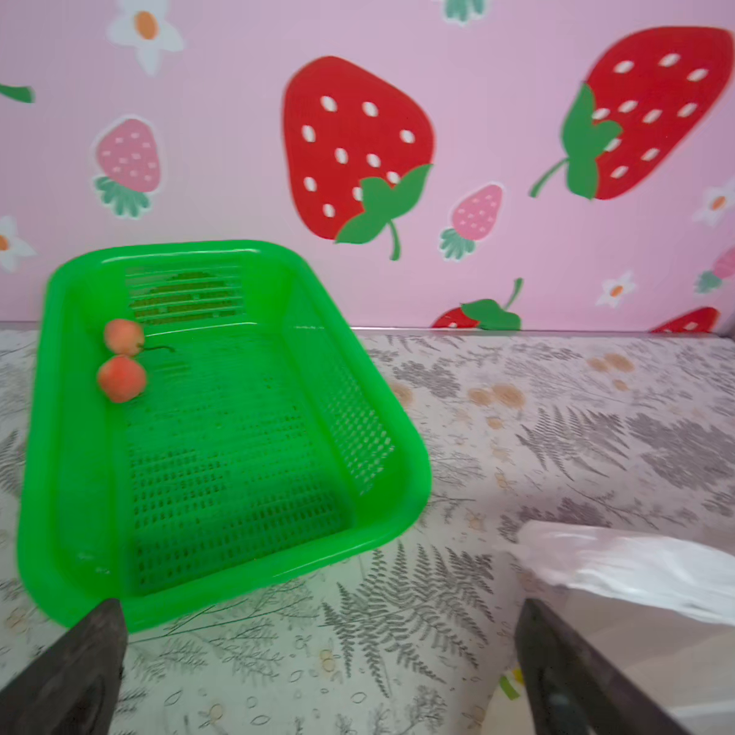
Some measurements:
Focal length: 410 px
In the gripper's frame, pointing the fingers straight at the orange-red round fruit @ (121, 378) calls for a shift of 19.2 centimeters left and 8.7 centimeters down.
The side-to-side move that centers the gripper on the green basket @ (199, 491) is 10.6 centimeters left.
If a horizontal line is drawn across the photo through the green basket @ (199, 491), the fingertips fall below it.
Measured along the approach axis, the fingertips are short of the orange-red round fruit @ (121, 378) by 30.4 centimeters.
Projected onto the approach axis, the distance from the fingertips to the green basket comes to 22.9 centimeters.
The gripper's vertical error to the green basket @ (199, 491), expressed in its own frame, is 15.6 centimeters down.
